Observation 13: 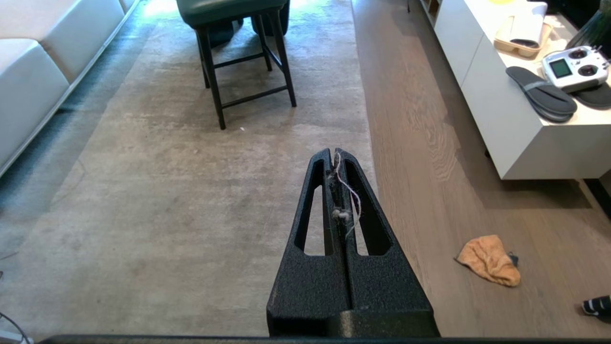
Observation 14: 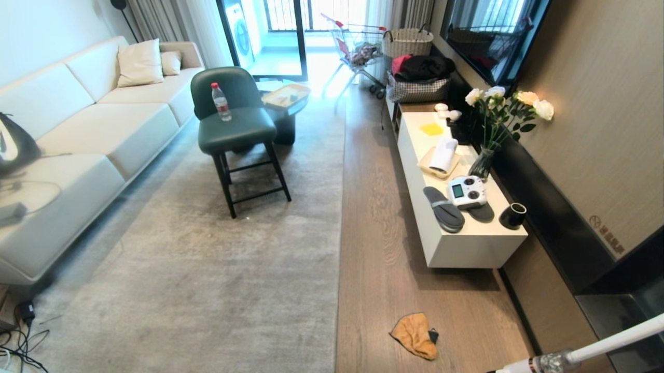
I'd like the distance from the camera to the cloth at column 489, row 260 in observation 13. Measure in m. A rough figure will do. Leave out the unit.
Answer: 1.1
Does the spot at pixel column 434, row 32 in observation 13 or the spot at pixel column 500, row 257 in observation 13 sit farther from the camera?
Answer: spot at pixel column 434, row 32 in observation 13
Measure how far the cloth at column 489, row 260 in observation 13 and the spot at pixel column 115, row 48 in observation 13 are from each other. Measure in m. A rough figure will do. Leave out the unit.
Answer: 2.5
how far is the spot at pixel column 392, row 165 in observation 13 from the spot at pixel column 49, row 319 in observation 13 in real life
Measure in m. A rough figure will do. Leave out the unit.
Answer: 1.4
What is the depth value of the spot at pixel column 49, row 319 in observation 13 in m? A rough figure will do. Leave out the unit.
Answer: 1.1
